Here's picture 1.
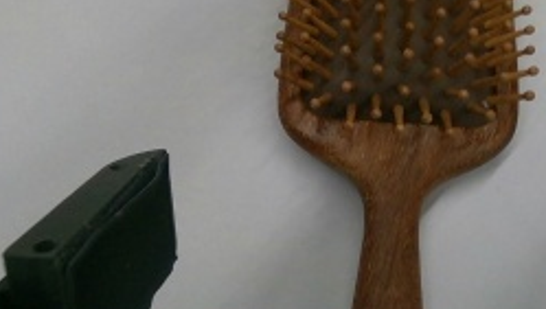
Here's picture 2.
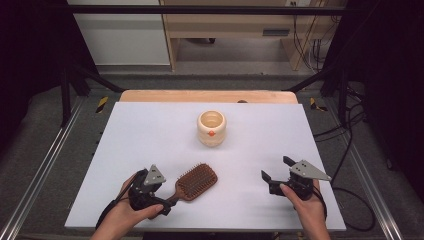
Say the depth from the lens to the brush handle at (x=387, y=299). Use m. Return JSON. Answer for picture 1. {"result_m": 0.14}
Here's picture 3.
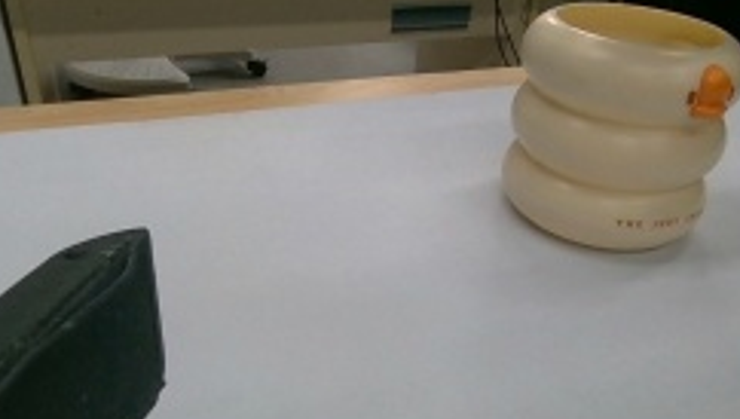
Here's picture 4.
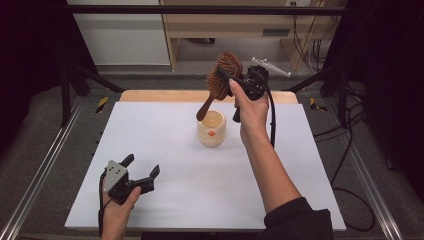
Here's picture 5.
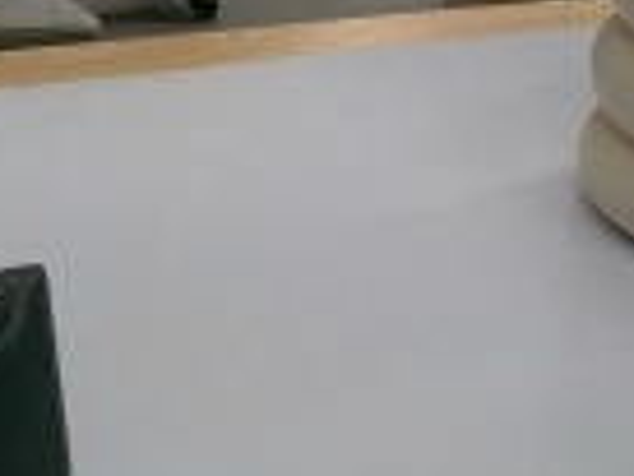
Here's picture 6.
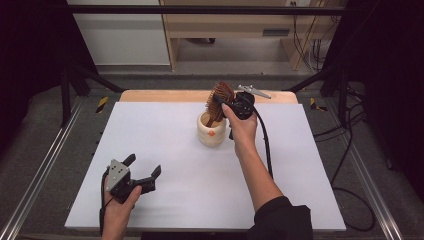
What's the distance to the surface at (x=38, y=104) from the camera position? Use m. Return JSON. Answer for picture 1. {"result_m": 0.19}
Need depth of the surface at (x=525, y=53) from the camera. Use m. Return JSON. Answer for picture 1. {"result_m": 0.16}
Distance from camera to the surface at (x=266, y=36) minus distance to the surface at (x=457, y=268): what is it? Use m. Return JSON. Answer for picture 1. {"result_m": 0.04}
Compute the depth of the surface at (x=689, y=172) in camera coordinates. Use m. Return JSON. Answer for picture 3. {"result_m": 0.30}
